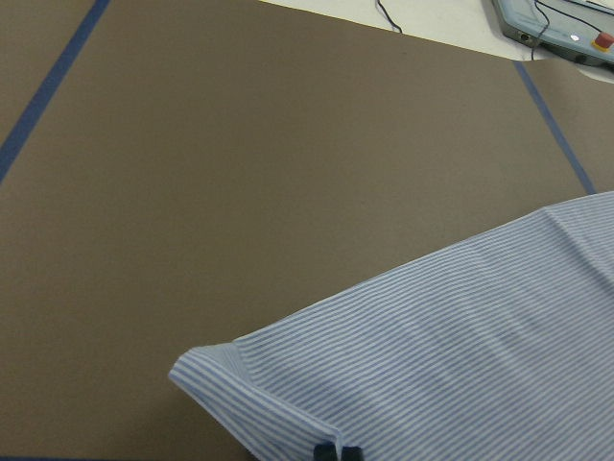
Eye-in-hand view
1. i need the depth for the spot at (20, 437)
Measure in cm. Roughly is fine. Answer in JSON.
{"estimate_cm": 16}
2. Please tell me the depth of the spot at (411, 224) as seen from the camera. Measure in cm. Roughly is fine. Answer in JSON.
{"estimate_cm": 29}
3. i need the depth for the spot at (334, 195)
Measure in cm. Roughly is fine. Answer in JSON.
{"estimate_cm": 28}
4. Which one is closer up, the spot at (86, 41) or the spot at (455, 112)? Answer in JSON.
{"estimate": "spot at (86, 41)"}
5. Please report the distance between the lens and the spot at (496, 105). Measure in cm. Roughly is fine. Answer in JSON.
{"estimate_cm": 41}
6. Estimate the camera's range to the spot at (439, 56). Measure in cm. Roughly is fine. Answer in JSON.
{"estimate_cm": 44}
